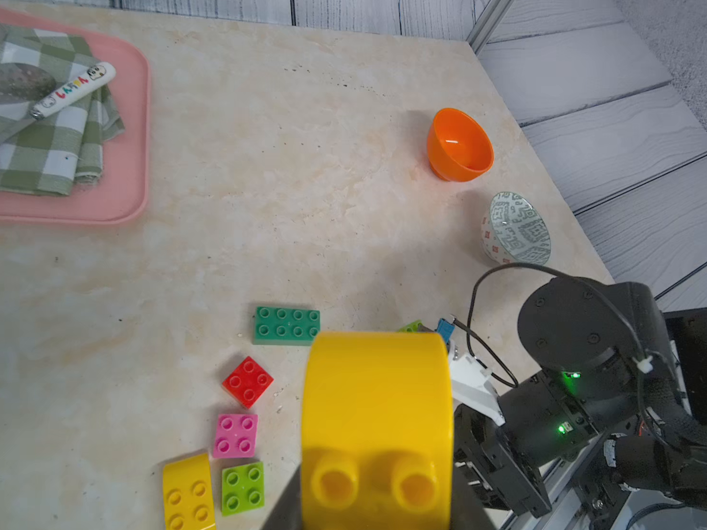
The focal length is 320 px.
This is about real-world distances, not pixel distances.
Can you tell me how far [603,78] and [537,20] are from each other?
170 mm

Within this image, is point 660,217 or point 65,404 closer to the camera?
point 65,404

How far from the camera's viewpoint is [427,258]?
17.13 inches

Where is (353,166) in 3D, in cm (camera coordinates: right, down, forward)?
(0.2, -12.3, 44.8)

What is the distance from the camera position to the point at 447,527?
63 millimetres

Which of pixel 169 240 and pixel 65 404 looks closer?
pixel 65 404

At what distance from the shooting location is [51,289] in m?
0.270

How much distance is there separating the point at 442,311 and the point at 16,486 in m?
0.405

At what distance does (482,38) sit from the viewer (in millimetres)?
702

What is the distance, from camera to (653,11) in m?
0.536

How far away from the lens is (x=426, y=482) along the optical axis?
63 mm

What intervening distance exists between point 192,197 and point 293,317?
6.26 inches

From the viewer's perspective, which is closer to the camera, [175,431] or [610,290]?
[610,290]

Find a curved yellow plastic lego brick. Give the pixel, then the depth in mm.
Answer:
(374, 407), 66 mm

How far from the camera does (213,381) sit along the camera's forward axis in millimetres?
285

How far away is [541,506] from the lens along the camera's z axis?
207 millimetres

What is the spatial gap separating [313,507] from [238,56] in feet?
1.652

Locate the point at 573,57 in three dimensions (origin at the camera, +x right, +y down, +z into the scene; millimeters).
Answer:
(416, -366, 616)
